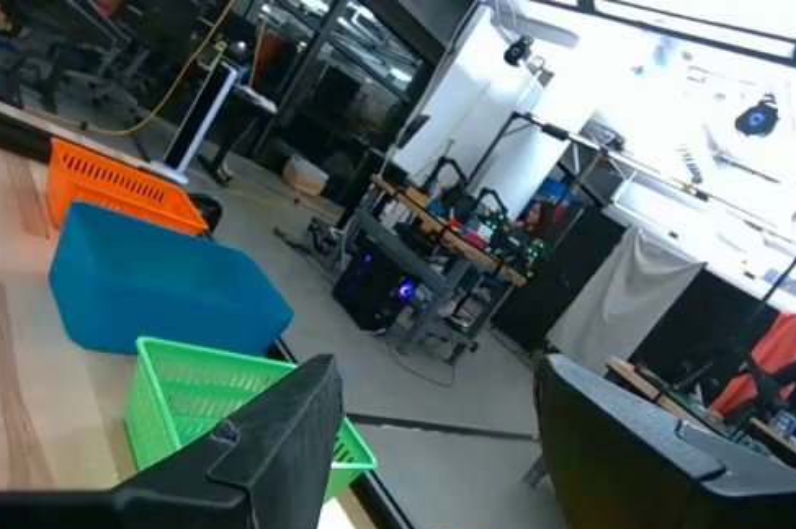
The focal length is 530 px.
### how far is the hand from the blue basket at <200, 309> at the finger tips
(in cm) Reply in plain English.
The separation between the fingertips and the blue basket at <200, 309> measures 35.7 centimeters.

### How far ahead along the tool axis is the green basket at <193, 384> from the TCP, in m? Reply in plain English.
Along the gripper's pointing direction, the green basket at <193, 384> lies ahead of the fingertips by 0.232 meters.

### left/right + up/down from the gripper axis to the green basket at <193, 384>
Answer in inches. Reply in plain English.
Aligning the claw with the green basket at <193, 384> in the gripper's own frame takes 6.1 inches left and 5.5 inches down.

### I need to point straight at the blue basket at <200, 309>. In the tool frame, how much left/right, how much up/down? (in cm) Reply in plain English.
In the end effector's frame, pointing the fingers straight at the blue basket at <200, 309> calls for a shift of 16.8 centimeters left and 10.9 centimeters down.

